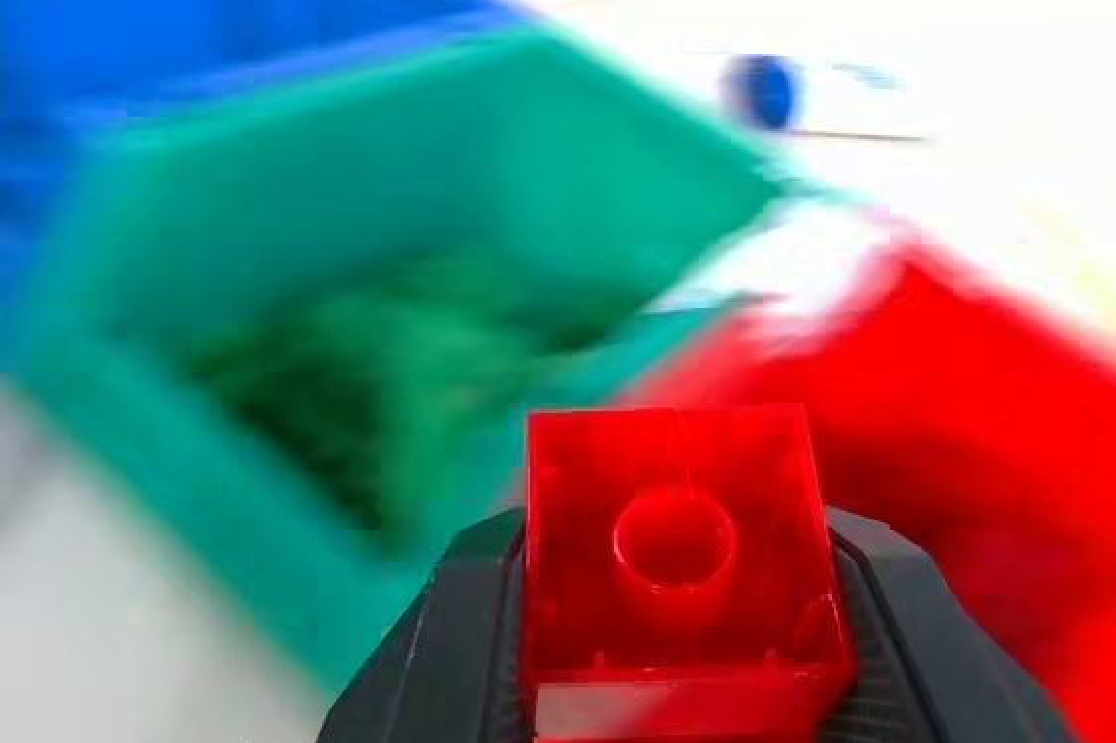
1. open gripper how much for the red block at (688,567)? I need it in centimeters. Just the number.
3.0
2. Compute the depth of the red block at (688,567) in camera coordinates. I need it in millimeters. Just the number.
84
